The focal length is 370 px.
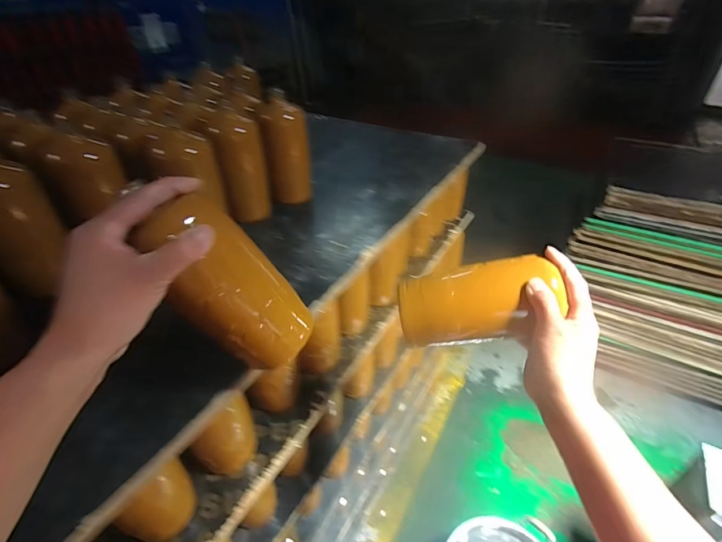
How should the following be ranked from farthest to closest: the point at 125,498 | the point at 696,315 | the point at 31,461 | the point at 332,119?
the point at 696,315 → the point at 332,119 → the point at 125,498 → the point at 31,461

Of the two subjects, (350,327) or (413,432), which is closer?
(350,327)

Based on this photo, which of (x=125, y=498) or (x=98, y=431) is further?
(x=98, y=431)

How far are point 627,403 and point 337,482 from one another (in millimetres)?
1352

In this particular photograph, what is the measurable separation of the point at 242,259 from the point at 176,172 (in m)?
0.252

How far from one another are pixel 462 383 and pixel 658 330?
77.3cm

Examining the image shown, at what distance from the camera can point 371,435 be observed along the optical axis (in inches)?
37.27

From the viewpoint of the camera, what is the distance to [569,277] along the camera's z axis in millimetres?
361

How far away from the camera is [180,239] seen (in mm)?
259

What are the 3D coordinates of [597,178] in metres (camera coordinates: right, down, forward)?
(0.933, -0.363, 1.465)

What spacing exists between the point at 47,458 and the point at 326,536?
0.910 meters

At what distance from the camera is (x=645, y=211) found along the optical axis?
124.4 cm

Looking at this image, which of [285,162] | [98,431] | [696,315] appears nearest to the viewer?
[98,431]

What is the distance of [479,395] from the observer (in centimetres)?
156.8

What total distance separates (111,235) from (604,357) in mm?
1842

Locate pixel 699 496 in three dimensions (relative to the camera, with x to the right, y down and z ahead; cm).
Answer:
(64.9, 43.2, 70.0)

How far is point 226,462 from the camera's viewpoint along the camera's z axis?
1.624 ft

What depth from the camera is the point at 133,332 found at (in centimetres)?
25.3

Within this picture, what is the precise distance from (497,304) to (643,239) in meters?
1.260

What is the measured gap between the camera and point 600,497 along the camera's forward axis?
0.982 feet

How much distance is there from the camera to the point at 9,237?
1.460ft

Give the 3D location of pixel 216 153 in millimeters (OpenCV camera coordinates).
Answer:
(-209, -169, 544)

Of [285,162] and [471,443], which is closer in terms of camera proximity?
[285,162]
